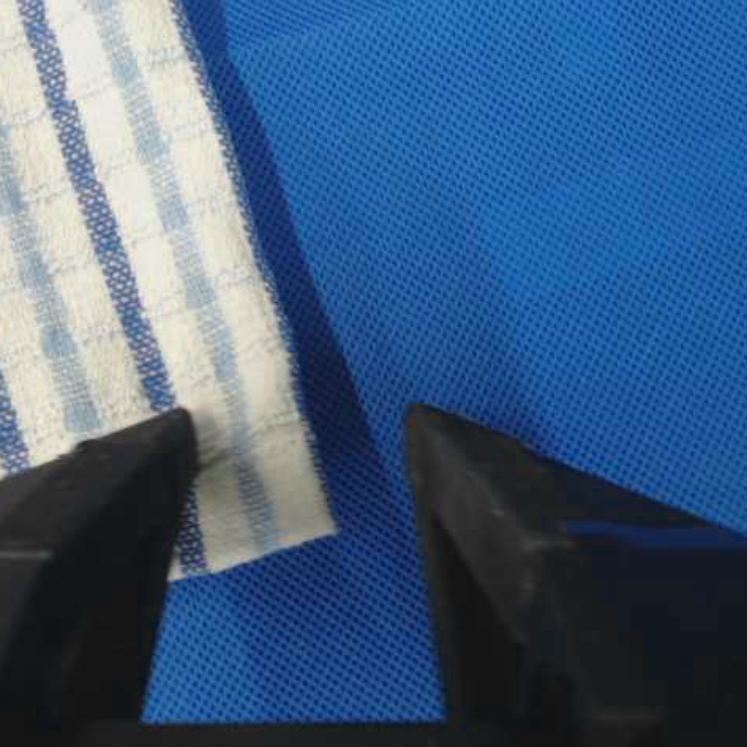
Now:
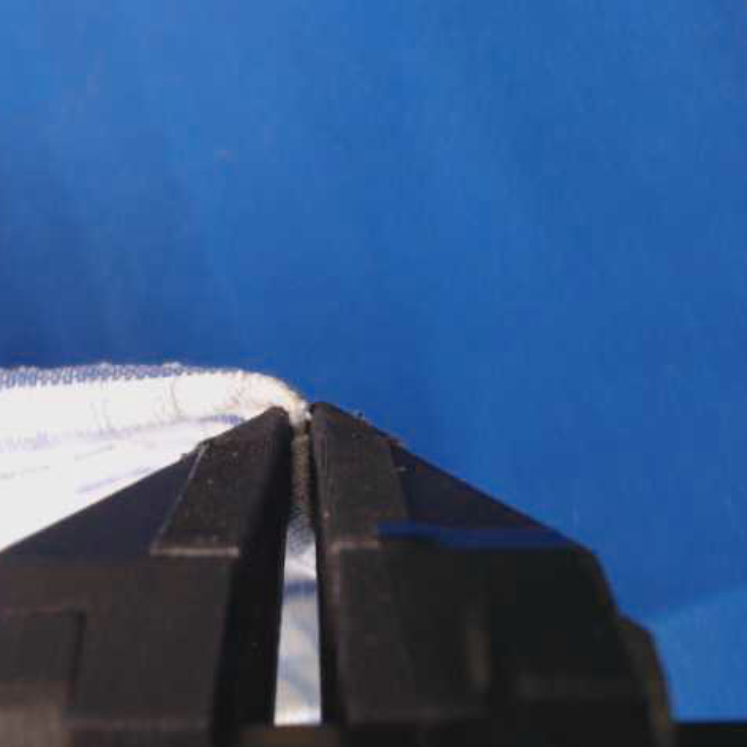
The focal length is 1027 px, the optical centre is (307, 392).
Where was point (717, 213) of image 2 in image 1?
out of view
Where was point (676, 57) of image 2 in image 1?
out of view
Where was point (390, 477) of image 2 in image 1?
on the gripper
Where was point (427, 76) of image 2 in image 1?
out of view
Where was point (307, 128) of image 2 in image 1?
out of view
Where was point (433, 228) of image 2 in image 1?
out of view
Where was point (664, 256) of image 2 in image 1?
out of view
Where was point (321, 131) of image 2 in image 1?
out of view
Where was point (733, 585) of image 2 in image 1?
out of view
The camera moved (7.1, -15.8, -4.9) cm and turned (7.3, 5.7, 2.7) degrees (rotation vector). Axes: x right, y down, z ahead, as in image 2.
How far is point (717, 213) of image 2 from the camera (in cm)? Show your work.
Same point in image 1: out of view, so can't triangulate
Estimated depth ≈ 28.5 cm
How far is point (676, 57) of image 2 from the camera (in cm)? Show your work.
Same point in image 1: out of view, so can't triangulate
Estimated depth ≈ 29.7 cm
